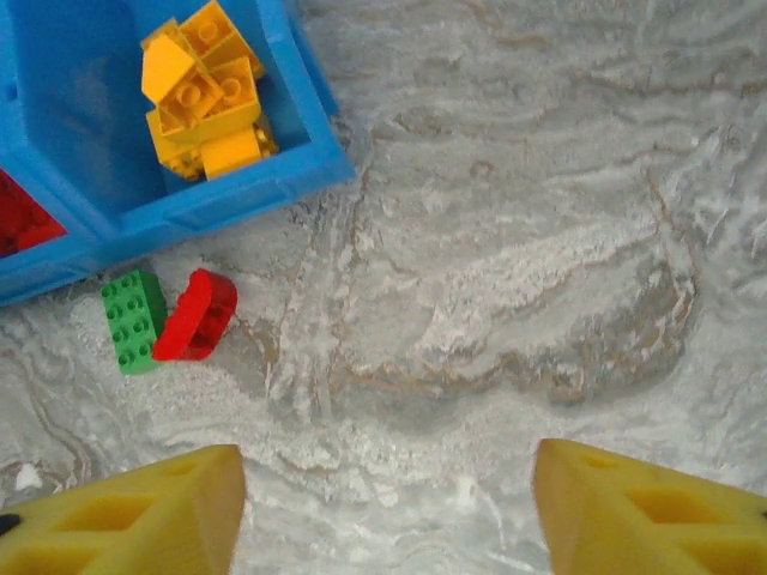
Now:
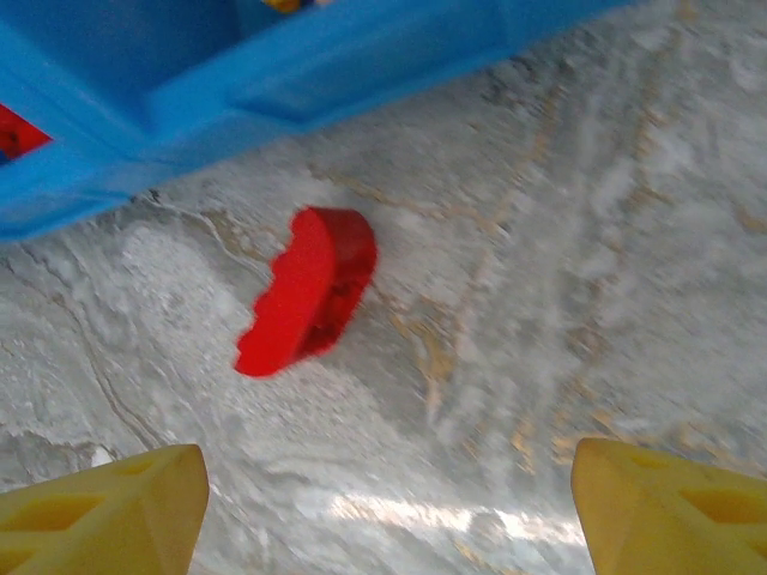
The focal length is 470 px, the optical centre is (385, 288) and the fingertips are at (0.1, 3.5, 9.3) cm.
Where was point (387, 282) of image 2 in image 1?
[243, 312]
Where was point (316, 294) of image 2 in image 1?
[203, 311]
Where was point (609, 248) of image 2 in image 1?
[345, 284]
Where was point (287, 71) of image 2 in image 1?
[194, 204]
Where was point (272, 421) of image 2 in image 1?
[170, 409]
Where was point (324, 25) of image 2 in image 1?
[212, 187]
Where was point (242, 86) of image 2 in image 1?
[171, 211]
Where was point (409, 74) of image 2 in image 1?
[249, 208]
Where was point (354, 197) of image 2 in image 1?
[225, 269]
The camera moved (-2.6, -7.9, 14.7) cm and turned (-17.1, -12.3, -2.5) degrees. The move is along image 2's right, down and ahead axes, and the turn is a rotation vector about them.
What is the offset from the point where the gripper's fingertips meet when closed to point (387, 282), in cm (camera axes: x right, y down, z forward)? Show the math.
Same point in image 1: (243, 312)
Lens distortion: small
With the camera's turn undone = (243, 312) rotated by (17.1, 12.3, 2.5) degrees = (348, 167)
Shift in y = 167 - 282 = -115 px
Pixels from centre = 167 - 288 = -121 px
Depth = (focal length * move down - pixels from centre * move ahead) / shift = (470 * (-7.9) - (-121) * 14.7) / (-115) = (-3713 - (-1778.7)) / (-115) = -1934.3 / (-115) = 16.8 cm
Right of the camera = (x - centre x) * depth / focal length = (387 - 385) * 16.8 / 470 = 0.1 cm
Down from the camera = (y - centre y) * depth / focal length = (282 - 288) * 16.8 / 470 = -0.2 cm
Offset = (right, down, depth) - fingertips = (0.1, -0.2, 16.8) - (0.1, 3.5, 9.3) = (0.0, -3.7, 7.5) cm
Between the fingers? no
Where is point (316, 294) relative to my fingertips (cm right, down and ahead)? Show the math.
Same point in image 1: (203, 311)
Lens distortion: small
With the camera's turn undone = (203, 311) rotated by (17.1, 12.3, 2.5) degrees = (311, 165)
Shift in y = 165 - 294 = -129 px
Pixels from centre = 165 - 288 = -123 px
Depth = (focal length * move down - pixels from centre * move ahead) / shift = (470 * (-7.9) - (-123) * 14.7) / (-129) = (-3713 - (-1808.1)) / (-129) = -1904.9 / (-129) = 14.8 cm
Right of the camera = (x - centre x) * depth / focal length = (316 - 385) * 14.8 / 470 = -2.2 cm
Down from the camera = (y - centre y) * depth / focal length = (294 - 288) * 14.8 / 470 = 0.2 cm
Offset = (right, down, depth) - fingertips = (-2.2, 0.2, 14.8) - (0.1, 3.5, 9.3) = (-2.3, -3.3, 5.5) cm
Between the fingers? no
